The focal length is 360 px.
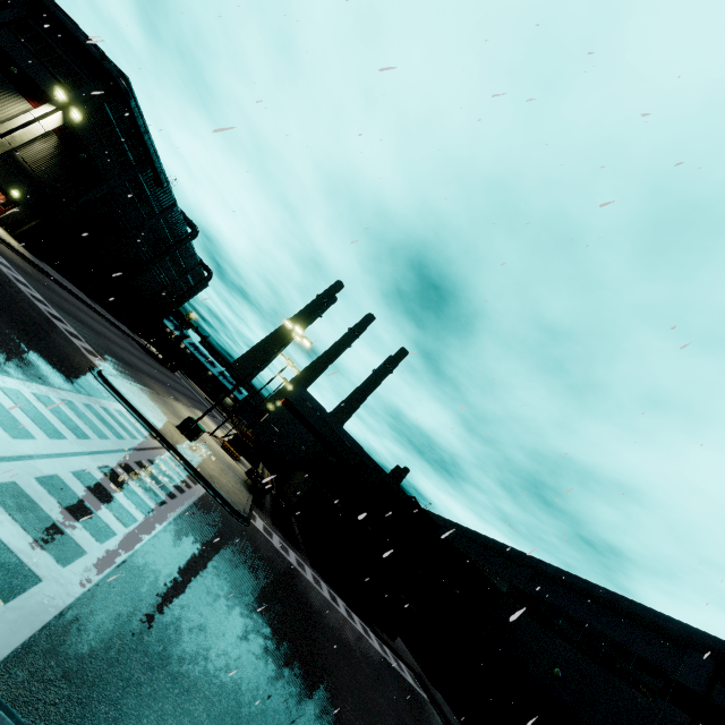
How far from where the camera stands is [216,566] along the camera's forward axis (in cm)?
1112

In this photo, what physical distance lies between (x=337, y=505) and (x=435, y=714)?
12234mm

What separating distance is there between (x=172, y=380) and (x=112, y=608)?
2056 inches

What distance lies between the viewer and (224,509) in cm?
1750

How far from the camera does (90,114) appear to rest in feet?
95.5

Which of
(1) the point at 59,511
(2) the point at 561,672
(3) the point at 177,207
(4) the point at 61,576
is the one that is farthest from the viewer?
(3) the point at 177,207

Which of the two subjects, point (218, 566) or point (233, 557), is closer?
point (218, 566)

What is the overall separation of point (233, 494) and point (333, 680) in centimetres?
1144

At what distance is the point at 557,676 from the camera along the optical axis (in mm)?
19297

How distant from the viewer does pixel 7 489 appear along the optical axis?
248 inches

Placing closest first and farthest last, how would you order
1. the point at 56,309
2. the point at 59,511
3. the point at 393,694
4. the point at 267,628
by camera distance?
1. the point at 59,511
2. the point at 267,628
3. the point at 393,694
4. the point at 56,309

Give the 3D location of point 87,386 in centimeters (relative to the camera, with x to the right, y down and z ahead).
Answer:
(-1152, 102, 1520)

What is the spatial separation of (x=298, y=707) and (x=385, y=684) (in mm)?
10074

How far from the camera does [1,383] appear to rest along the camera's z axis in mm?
9242

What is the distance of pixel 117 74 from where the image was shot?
27.7 m

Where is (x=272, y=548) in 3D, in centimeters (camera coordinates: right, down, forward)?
(-474, 980, 1906)

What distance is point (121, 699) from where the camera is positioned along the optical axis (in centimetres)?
488

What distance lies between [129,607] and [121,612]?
27 cm

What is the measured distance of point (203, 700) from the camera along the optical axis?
6.11 metres

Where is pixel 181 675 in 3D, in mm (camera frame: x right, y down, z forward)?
(-3070, 5323, 6160)

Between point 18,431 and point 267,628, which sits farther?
point 267,628

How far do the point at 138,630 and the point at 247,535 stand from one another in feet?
38.1
